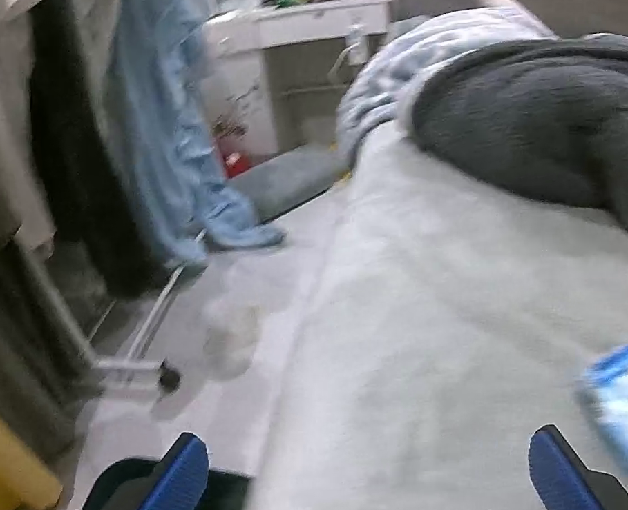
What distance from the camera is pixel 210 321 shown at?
39.81 inches

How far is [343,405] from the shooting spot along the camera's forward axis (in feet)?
0.73

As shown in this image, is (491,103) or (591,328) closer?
(591,328)

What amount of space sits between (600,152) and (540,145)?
57 millimetres

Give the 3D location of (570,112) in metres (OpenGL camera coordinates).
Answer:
(0.215, 0.133, -0.305)

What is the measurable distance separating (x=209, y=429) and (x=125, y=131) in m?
0.74

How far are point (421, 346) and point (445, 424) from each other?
0.195 ft

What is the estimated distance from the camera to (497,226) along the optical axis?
13.40 inches

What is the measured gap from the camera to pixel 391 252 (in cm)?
34.1

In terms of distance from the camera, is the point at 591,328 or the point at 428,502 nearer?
the point at 428,502

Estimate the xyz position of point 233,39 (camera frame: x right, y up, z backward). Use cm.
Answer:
(-32.5, 82.4, -145.2)

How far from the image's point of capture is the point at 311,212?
138.5 centimetres

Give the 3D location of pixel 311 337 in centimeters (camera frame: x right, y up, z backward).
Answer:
(-0.2, -5.9, -30.0)

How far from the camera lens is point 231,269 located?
3.880 feet

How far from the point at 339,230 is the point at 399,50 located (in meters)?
0.70

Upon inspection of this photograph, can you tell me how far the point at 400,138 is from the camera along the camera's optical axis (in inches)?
22.89

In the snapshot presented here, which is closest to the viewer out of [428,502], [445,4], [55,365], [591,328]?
[428,502]

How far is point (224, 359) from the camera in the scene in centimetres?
89.2

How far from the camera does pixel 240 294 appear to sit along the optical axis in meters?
1.08

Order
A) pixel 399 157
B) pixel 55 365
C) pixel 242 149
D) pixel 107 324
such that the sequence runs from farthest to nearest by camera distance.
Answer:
pixel 242 149 > pixel 107 324 > pixel 55 365 > pixel 399 157

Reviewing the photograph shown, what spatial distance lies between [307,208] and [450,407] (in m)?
1.25

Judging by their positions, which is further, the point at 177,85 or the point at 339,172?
the point at 339,172

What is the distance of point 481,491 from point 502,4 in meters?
1.39
